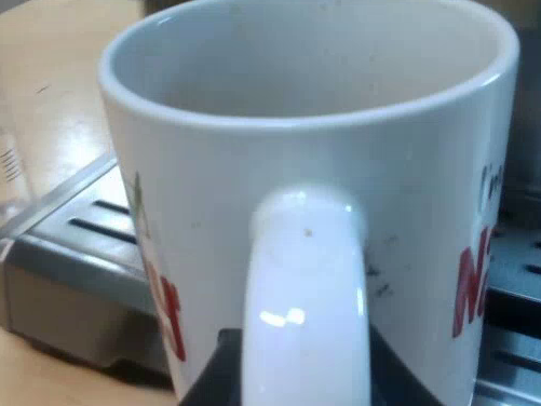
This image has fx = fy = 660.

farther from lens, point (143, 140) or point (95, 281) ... point (95, 281)
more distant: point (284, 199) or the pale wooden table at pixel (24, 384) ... the pale wooden table at pixel (24, 384)
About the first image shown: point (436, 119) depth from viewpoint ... 11.1 cm
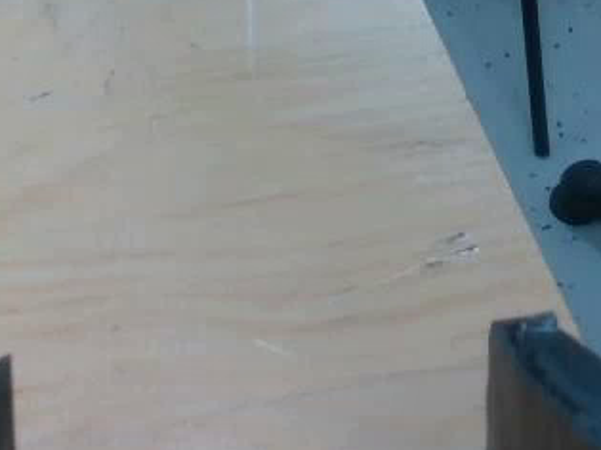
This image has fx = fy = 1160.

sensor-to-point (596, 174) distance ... 129.9 cm
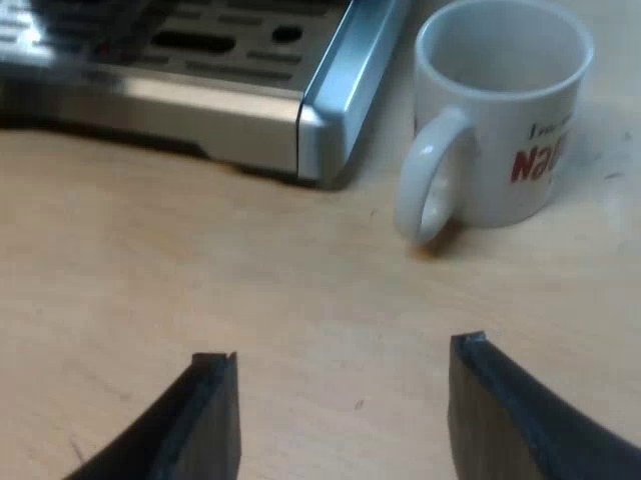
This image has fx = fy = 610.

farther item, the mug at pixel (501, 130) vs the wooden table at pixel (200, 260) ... the wooden table
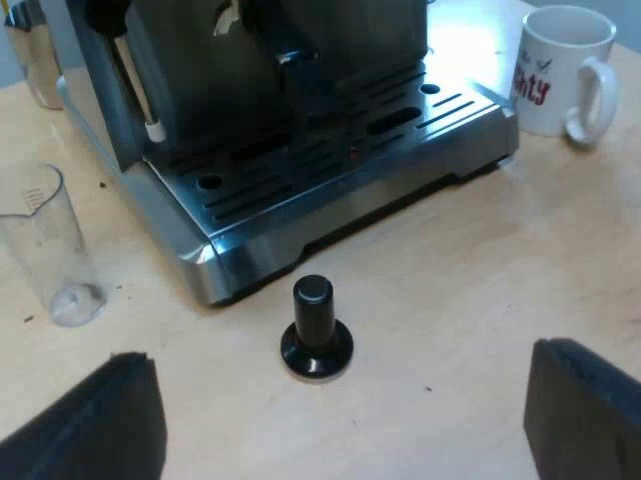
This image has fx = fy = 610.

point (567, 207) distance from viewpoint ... 51.4 cm
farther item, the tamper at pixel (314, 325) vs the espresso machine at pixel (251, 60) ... the espresso machine
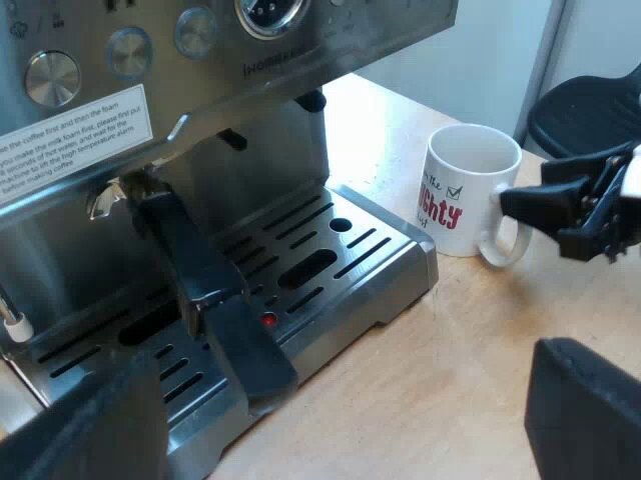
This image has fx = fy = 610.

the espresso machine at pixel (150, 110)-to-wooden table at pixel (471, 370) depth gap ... 22.4 cm
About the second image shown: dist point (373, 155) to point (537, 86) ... 108.5 cm
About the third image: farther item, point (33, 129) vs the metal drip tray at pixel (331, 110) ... point (33, 129)
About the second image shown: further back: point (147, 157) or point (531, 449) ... point (147, 157)
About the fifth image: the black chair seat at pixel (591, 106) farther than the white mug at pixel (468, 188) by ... 66.5 cm
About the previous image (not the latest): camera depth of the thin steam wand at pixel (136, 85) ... 42.7 cm
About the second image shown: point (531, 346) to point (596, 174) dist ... 121.9 cm
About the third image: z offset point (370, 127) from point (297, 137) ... 6.0 cm
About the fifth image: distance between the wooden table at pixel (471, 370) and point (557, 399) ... 36.7 cm
